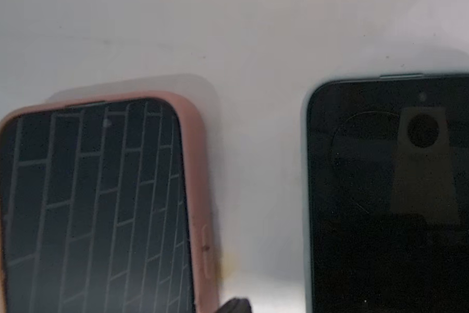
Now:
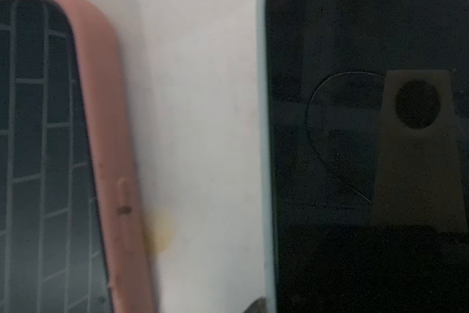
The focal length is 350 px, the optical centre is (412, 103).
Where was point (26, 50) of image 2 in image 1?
[143, 132]
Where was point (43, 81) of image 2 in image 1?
[153, 154]
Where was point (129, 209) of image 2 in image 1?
[208, 247]
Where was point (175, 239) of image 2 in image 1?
[237, 270]
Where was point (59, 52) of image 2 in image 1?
[166, 135]
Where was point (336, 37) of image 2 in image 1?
[358, 128]
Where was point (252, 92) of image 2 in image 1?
[297, 163]
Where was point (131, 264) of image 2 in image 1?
[207, 287]
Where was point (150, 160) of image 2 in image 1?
[222, 211]
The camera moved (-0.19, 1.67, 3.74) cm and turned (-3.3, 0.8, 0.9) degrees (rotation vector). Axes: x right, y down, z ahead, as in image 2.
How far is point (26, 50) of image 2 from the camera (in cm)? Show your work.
Same point in image 1: (143, 132)
Lens distortion: small
Corrected for the turn = (143, 132) rotated by (3.3, -0.8, -0.9) degrees = (136, 116)
Disparity in x = 136 - 26 = 110 px
Pixels from centre = 136 - 412 = -276 px
Depth = (focal length * move right - pixels from centre * move ahead) / disparity = (350 * (-0.19) - (-276) * 3.74) / 110 = (-66.5 - (-1032.24)) / 110 = 965.74 / 110 = 8.8 cm
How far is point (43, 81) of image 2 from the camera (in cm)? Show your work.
Same point in image 1: (153, 154)
Lens distortion: small
Corrected for the turn = (153, 154) rotated by (3.3, -0.8, -0.9) degrees = (148, 138)
Disparity in x = 148 - 43 = 105 px
Pixels from centre = 148 - 412 = -264 px
Depth = (focal length * move right - pixels from centre * move ahead) / disparity = (350 * (-0.19) - (-264) * 3.74) / 105 = (-66.5 - (-987.36)) / 105 = 920.86 / 105 = 8.8 cm
